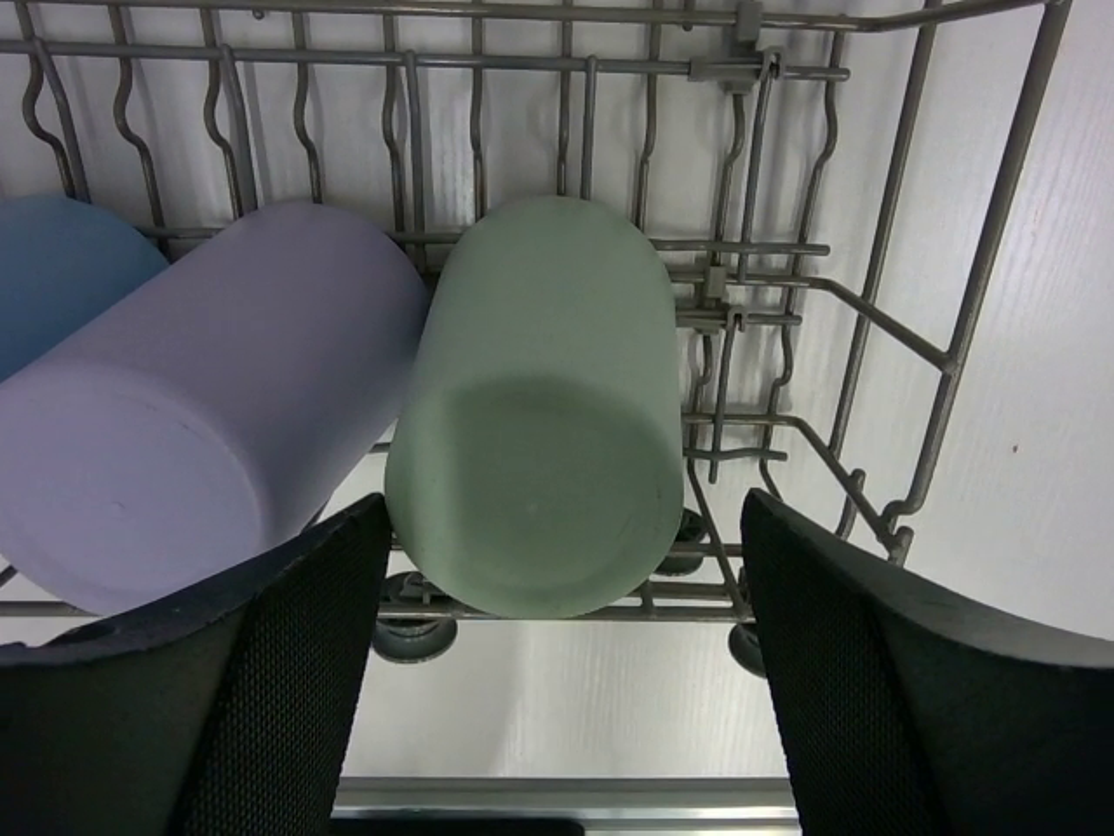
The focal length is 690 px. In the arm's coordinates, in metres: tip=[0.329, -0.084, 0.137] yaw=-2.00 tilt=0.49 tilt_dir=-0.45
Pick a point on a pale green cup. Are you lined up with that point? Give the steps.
Pale green cup: at (535, 492)
Spot straight below the gripper: (559, 506)
Offset right in the picture: about -0.004 m
Offset up in the picture: about 0.011 m
Picture right, in the arm's axes = (cos(yaw), sin(yaw)) = (cos(-2.00), sin(-2.00)) = (-0.416, -0.909)
Picture up, in the arm's axes = (-sin(yaw), cos(yaw)) = (0.909, -0.416)
Move = offset right * picture right + offset up * picture up = -0.004 * (-0.416, -0.909) + 0.011 * (0.909, -0.416) = (0.012, -0.001) m
Target = tip + move = (0.329, -0.084) + (0.012, -0.001) = (0.341, -0.085) m
Length of the move = sqrt(0.012^2 + (-0.001)^2) = 0.012 m
Lined up (within 0.02 m)? 0.012 < 0.02, so yes
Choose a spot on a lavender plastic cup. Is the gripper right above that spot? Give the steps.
Lavender plastic cup: at (180, 436)
Spot straight below the gripper: (559, 506)
Offset right in the picture: about -0.070 m
Offset up in the picture: about 0.024 m
Picture right, in the arm's axes = (cos(yaw), sin(yaw)) = (cos(-2.00), sin(-2.00)) = (-0.416, -0.909)
Picture up, in the arm's axes = (-sin(yaw), cos(yaw)) = (0.909, -0.416)
Move = offset right * picture right + offset up * picture up = -0.070 * (-0.416, -0.909) + 0.024 * (0.909, -0.416) = (0.051, 0.054) m
Target = tip + move = (0.329, -0.084) + (0.051, 0.054) = (0.380, -0.030) m
Length of the move = sqrt(0.051^2 + 0.054^2) = 0.074 m
Lined up (within 0.02 m)? 0.074 >= 0.02, so no
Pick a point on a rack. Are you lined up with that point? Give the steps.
Rack: at (749, 70)
Spot straight below the gripper: (559, 506)
Offset right in the picture: about 0.063 m
Offset up in the picture: about 0.095 m
Picture right, in the arm's axes = (cos(yaw), sin(yaw)) = (cos(-2.00), sin(-2.00)) = (-0.416, -0.909)
Picture up, in the arm's axes = (-sin(yaw), cos(yaw)) = (0.909, -0.416)
Move = offset right * picture right + offset up * picture up = 0.063 * (-0.416, -0.909) + 0.095 * (0.909, -0.416) = (0.060, -0.097) m
Target = tip + move = (0.329, -0.084) + (0.060, -0.097) = (0.389, -0.181) m
Length of the move = sqrt(0.060^2 + (-0.097)^2) = 0.114 m
Lined up (within 0.02 m)? 0.114 >= 0.02, so no
